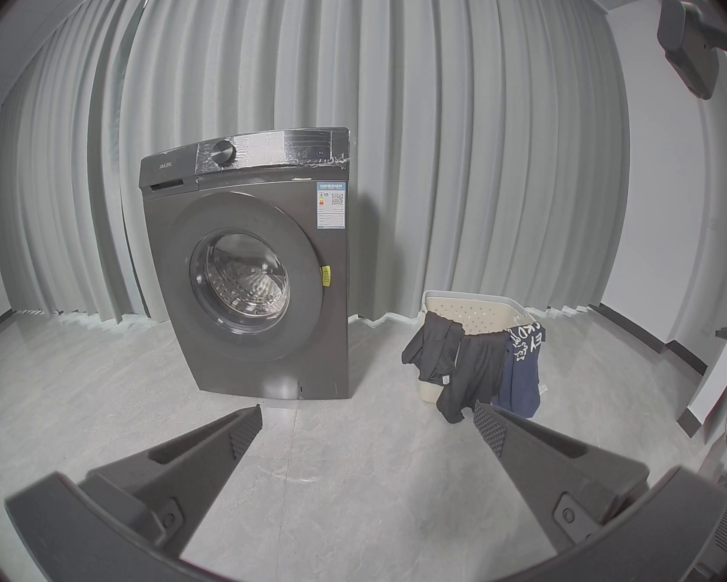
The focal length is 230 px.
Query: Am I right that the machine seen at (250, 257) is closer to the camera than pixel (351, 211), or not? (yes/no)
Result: Yes.
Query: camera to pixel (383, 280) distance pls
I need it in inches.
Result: 47.6
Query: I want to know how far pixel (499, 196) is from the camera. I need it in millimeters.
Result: 1121
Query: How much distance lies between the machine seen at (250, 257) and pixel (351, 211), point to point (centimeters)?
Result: 60.6
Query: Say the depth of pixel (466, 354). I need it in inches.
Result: 24.3
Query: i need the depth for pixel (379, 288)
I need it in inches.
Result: 47.5
